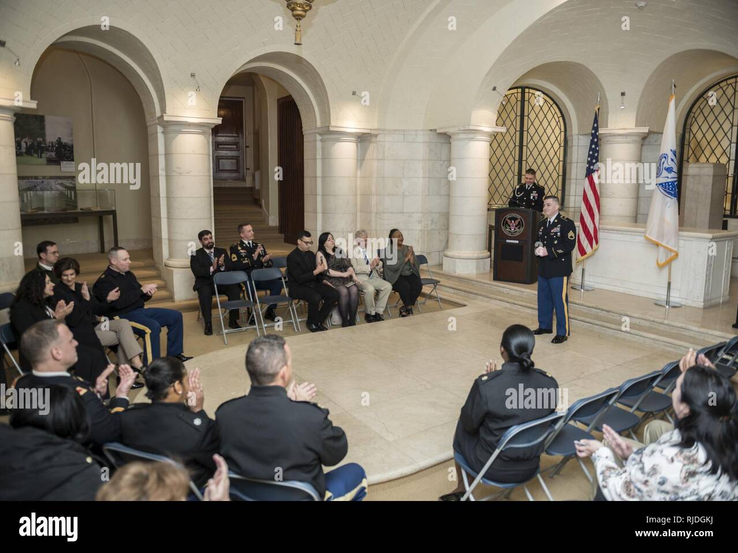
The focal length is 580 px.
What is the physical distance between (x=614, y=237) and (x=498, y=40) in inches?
135

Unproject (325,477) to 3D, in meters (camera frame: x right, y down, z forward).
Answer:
(-0.21, 0.98, 2.86)

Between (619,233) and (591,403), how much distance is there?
5.28m

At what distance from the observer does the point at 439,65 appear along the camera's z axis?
379 inches

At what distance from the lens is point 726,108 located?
1014cm

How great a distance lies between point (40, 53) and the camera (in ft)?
22.4

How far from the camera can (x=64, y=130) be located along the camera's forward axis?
32.0 feet

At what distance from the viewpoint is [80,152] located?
997 cm

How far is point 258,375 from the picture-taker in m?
2.58

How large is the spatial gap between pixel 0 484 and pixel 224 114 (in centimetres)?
1346

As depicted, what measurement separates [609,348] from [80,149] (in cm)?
889

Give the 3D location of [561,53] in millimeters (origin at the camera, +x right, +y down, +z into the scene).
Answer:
(3084, -3581, 9383)

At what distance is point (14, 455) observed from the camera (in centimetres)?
207

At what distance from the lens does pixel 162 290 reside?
8493mm

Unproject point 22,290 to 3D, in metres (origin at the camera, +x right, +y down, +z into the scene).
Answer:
(-2.81, 0.12, 4.72)

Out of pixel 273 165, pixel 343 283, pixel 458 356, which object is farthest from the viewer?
pixel 273 165

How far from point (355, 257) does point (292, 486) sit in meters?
5.63

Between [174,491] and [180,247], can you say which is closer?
[174,491]

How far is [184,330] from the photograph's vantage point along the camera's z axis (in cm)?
739

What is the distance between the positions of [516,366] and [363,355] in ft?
10.1

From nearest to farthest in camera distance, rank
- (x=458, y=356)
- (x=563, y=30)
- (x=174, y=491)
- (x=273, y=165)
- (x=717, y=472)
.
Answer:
(x=174, y=491) < (x=717, y=472) < (x=458, y=356) < (x=563, y=30) < (x=273, y=165)

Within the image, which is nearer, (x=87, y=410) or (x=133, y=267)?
(x=87, y=410)

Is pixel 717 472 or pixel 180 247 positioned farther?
pixel 180 247
